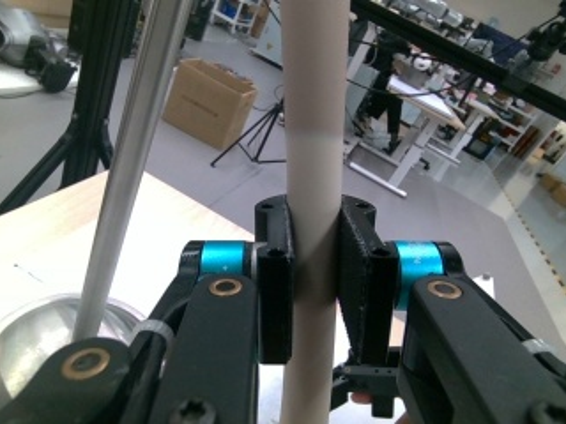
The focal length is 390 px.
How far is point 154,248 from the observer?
0.470m

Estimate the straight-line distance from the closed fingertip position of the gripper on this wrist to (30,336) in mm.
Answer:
308

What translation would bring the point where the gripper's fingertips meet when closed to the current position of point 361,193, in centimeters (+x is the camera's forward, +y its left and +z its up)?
(255.6, -53.4, 13.6)

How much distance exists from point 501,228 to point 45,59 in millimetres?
3648

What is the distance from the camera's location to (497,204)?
4.111 meters

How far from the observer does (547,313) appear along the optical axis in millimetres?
2445

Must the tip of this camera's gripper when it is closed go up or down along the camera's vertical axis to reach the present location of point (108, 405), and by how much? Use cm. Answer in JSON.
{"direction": "down", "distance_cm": 1.9}

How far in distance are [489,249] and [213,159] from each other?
215.6 centimetres

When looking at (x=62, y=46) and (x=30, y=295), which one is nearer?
(x=30, y=295)

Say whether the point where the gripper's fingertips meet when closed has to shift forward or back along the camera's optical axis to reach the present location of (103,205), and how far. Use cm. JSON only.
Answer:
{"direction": "forward", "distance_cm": 11.5}

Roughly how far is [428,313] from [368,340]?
20 millimetres

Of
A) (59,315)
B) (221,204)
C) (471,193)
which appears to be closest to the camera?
(59,315)

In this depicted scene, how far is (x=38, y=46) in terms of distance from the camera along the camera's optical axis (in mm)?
1904

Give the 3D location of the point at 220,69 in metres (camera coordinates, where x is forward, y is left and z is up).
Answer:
(2.214, 0.365, 0.826)

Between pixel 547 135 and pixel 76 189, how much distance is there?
19.863 ft

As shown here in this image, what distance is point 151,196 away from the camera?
56.6 centimetres

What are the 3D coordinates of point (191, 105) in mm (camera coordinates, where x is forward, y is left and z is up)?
(2145, 513, 602)

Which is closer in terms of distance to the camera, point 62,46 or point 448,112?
point 62,46

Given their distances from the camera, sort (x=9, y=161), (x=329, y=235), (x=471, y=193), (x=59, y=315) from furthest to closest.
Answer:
(x=471, y=193) → (x=9, y=161) → (x=59, y=315) → (x=329, y=235)

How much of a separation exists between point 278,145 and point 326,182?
8.702 feet

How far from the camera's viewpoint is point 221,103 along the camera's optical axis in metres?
2.085

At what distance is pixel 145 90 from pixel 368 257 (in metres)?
0.154

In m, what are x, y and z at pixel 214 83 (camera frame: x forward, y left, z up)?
(2.045, 0.366, 0.687)

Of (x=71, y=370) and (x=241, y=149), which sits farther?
(x=241, y=149)

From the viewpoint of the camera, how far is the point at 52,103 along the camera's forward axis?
6.227 ft

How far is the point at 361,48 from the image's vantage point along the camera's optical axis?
120.94 inches

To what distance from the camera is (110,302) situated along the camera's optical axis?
0.375 m
